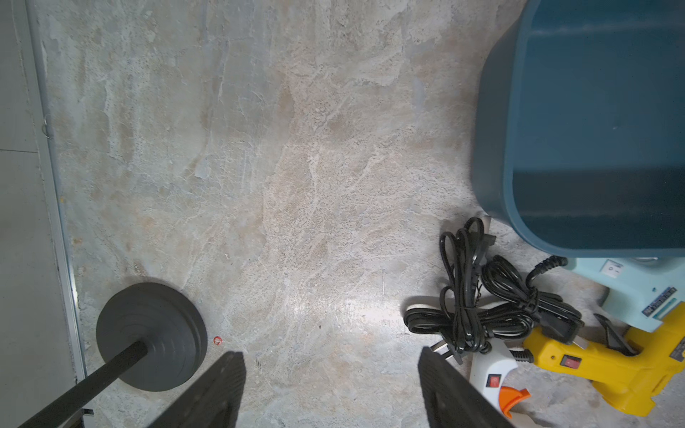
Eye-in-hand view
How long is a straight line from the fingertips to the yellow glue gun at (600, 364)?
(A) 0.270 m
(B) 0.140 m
(A) 0.270 m
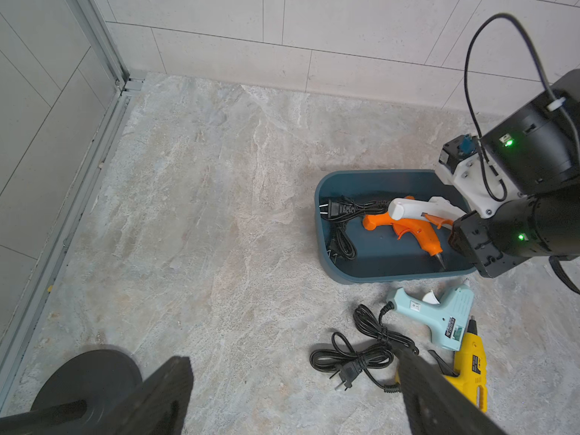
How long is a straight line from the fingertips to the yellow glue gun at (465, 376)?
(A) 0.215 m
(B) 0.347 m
(B) 0.347 m
